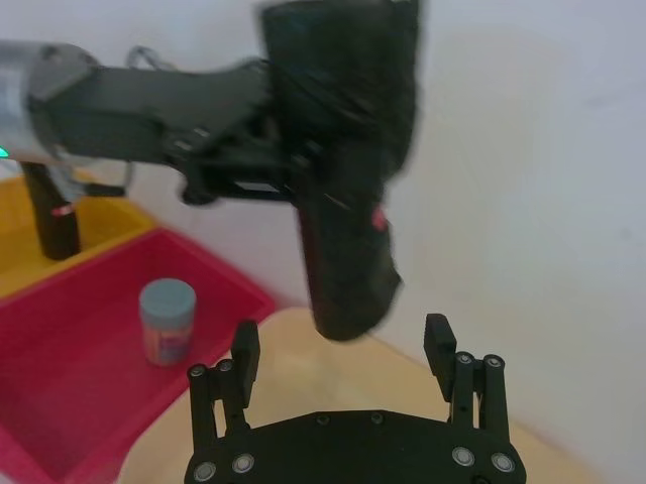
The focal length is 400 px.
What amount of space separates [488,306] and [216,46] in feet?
1.079

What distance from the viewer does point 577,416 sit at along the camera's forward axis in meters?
0.316

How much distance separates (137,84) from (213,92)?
3.7 centimetres

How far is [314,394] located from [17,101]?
1.140 ft

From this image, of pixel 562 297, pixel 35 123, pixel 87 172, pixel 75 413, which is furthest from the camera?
pixel 87 172

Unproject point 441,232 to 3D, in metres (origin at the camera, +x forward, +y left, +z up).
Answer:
(0.322, -0.095, 0.008)

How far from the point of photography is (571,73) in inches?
9.51

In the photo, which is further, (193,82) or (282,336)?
(282,336)

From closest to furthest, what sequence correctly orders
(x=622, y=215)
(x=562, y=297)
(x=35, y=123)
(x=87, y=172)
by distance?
(x=35, y=123) < (x=622, y=215) < (x=562, y=297) < (x=87, y=172)

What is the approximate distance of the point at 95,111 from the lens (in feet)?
0.518

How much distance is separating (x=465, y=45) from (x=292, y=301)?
0.297m

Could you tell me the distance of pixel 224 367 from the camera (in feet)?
0.479

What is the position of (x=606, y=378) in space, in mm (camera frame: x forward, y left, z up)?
(297, -213, -104)

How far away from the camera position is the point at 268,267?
442 millimetres

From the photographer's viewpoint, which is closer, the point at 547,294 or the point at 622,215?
the point at 622,215

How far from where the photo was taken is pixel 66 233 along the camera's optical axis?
1.478ft

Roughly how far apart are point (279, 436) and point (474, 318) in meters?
0.267

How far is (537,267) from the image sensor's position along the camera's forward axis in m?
0.295

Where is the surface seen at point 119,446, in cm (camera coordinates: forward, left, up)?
(26.5, 13.9, -13.8)

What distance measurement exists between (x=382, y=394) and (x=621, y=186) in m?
0.276

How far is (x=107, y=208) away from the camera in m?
0.491

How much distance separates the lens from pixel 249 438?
0.106 meters

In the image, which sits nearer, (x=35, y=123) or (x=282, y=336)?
(x=35, y=123)
